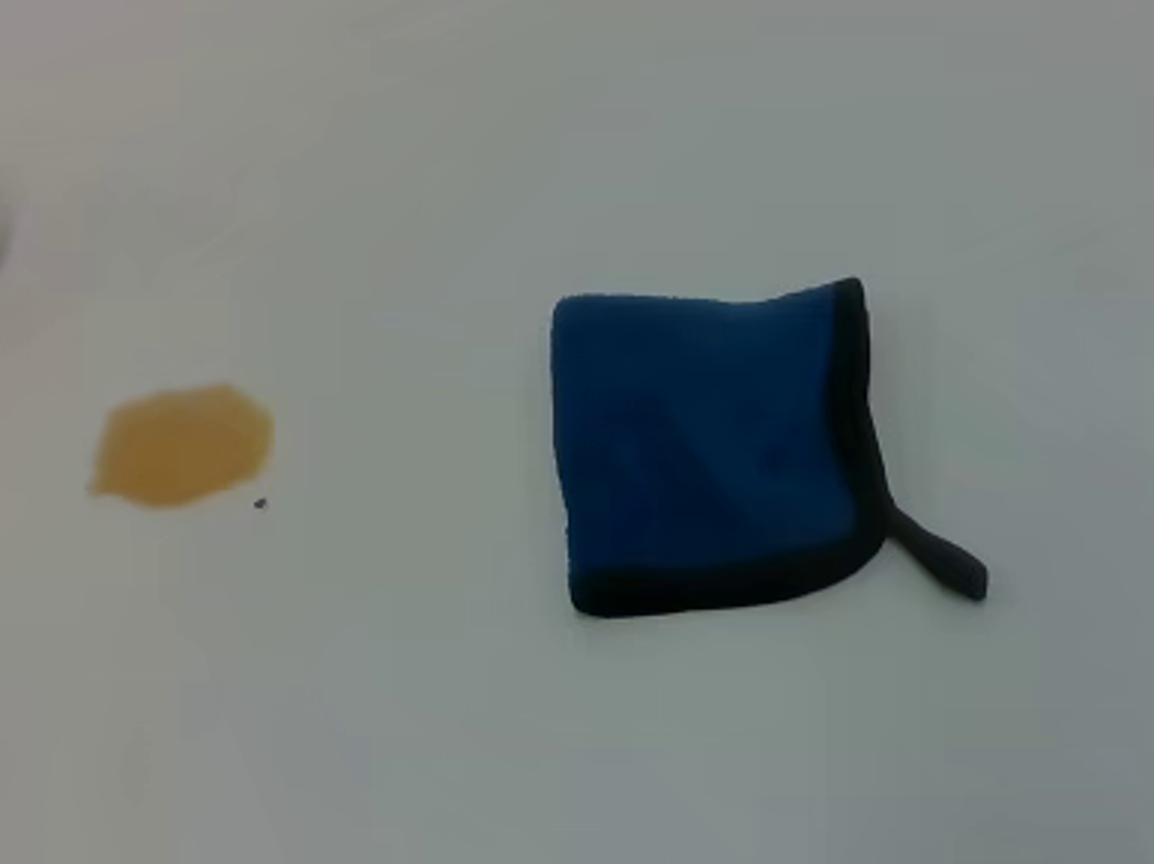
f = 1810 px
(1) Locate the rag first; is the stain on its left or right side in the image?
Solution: left
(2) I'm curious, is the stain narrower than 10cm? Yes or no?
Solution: yes
